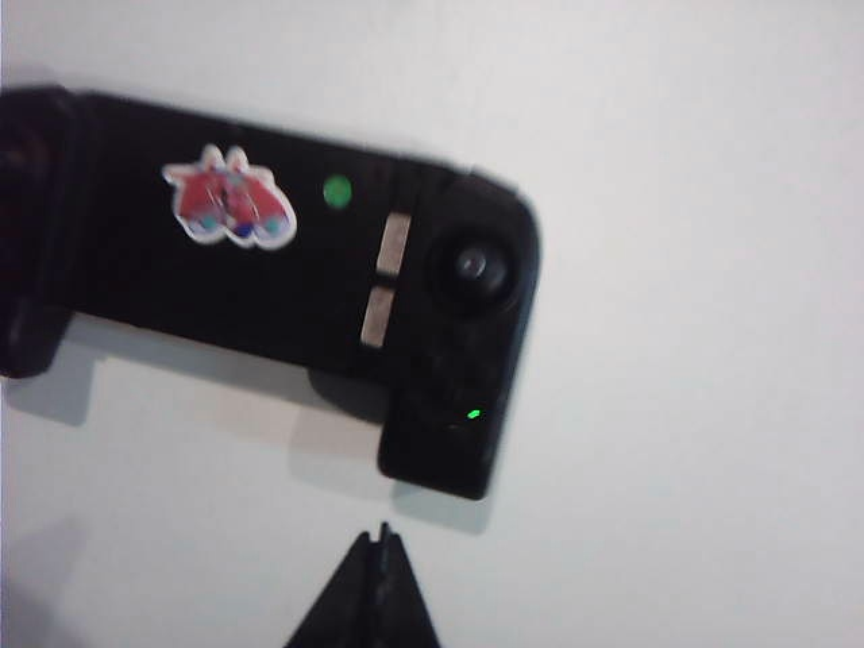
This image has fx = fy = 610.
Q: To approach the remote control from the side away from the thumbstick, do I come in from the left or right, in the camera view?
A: Left.
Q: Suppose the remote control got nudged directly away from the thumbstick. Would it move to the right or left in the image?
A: Left.
